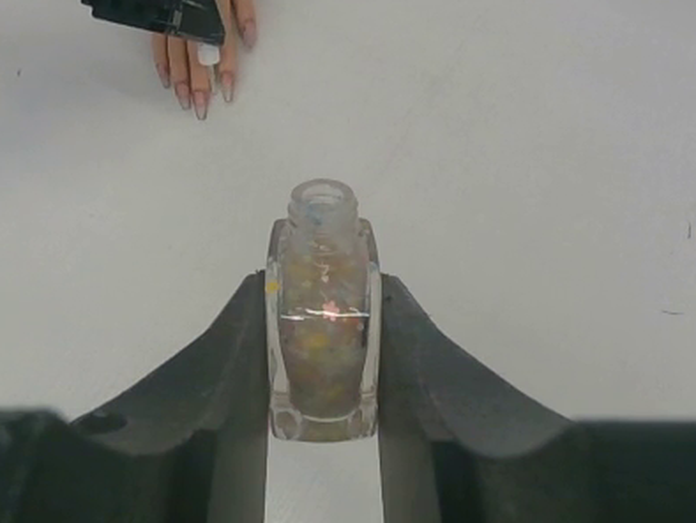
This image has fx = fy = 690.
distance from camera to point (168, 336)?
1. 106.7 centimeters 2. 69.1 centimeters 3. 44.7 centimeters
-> 3
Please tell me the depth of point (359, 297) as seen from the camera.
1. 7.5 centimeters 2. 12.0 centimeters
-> 2
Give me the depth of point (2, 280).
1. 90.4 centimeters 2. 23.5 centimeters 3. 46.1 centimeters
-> 3
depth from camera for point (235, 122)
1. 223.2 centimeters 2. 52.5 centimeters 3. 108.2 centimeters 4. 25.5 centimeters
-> 2
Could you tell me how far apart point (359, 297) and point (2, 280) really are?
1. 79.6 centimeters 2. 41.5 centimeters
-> 2
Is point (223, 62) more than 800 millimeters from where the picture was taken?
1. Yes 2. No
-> 2
